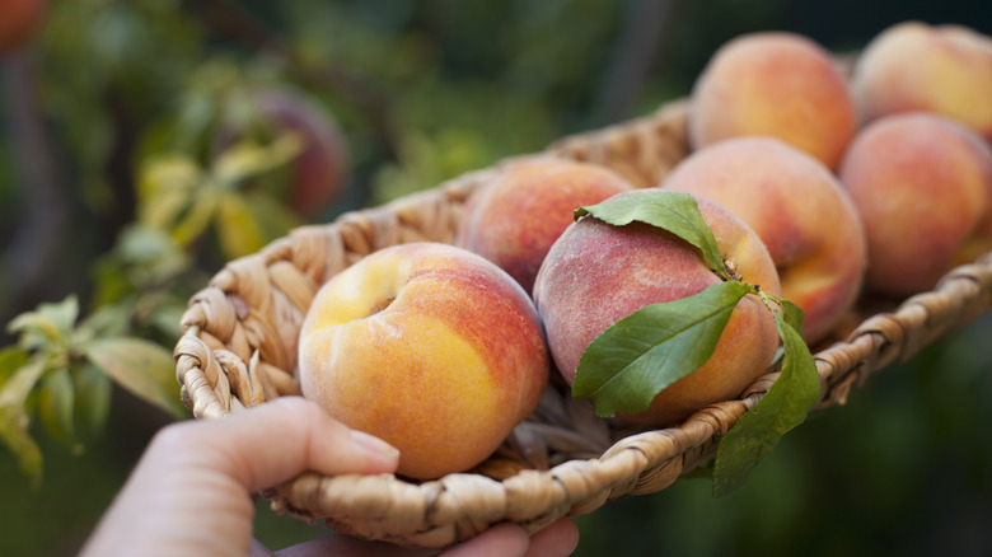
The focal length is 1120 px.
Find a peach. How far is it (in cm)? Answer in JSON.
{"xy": [426, 355], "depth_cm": 32.6}
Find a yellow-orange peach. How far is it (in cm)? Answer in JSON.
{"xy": [649, 277], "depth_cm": 33.0}
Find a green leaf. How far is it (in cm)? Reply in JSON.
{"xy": [770, 411], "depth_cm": 32.4}
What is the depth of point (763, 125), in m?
0.476
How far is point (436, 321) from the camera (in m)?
0.331
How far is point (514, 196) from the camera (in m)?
0.404
